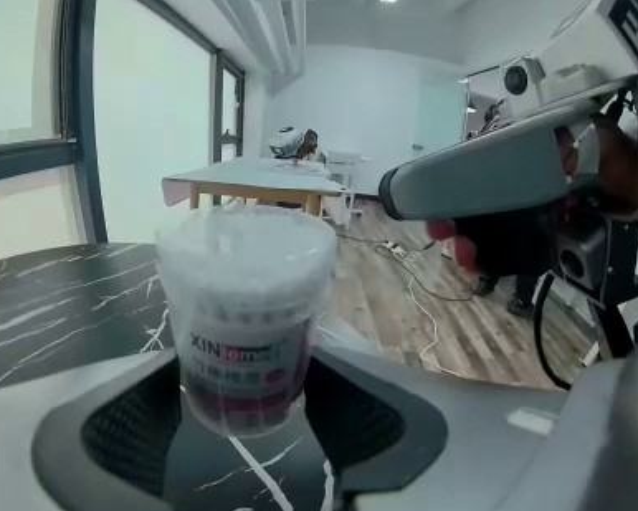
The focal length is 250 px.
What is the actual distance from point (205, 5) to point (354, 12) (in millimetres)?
3428

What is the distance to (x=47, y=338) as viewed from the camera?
17.7 centimetres

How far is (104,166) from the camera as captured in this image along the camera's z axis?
826 mm

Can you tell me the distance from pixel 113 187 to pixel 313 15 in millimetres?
4264

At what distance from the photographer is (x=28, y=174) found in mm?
440

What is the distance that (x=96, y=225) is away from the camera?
2.520ft

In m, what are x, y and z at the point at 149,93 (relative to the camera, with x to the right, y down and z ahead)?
(-0.948, -0.966, 1.046)

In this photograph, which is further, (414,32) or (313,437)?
(414,32)

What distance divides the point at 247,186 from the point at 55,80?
2.964ft

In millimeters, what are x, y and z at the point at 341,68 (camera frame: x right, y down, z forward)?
(527, -2950, 3467)

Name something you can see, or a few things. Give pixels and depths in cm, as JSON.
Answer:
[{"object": "cotton swab container", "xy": [245, 303], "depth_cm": 6.5}]

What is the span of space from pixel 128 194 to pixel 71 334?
1199 mm

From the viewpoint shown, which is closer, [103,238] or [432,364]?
[103,238]

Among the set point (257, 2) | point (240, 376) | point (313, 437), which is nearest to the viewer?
point (240, 376)

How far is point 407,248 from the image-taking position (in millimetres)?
2645

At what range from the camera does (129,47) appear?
0.765 meters

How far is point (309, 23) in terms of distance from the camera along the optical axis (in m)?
3.107

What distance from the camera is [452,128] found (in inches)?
156.40
